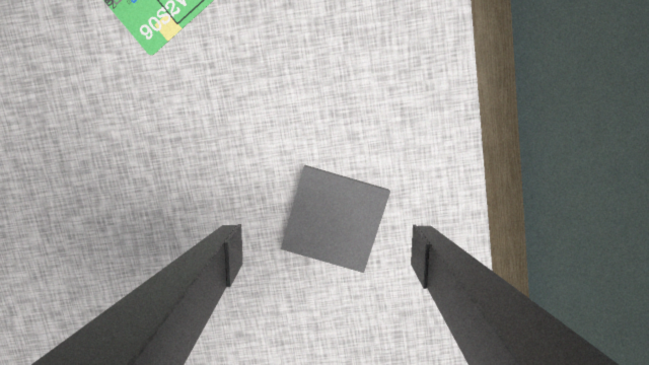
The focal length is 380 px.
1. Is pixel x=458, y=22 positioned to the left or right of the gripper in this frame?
Right, judging by the image.
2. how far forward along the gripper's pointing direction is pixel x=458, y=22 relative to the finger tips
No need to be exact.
Pixel x=458, y=22 is 11 cm ahead.
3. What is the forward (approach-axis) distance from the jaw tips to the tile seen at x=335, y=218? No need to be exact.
Looks like 10 cm.
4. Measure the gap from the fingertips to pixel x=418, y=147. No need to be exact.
Pixel x=418, y=147 is 13 cm away.
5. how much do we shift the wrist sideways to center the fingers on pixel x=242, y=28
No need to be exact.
Roughly 6 cm to the left for pixel x=242, y=28.
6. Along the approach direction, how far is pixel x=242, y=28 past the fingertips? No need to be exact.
11 cm ahead.
